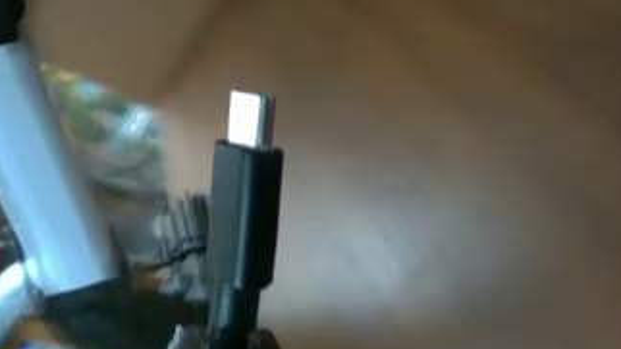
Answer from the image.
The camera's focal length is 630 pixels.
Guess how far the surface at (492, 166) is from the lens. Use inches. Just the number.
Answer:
16
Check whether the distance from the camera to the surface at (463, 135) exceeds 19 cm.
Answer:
yes
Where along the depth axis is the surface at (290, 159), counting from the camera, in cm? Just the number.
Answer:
61
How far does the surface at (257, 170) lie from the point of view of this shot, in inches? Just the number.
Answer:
3
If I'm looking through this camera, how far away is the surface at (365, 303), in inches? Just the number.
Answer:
18
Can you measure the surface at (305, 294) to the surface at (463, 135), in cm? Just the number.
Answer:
18
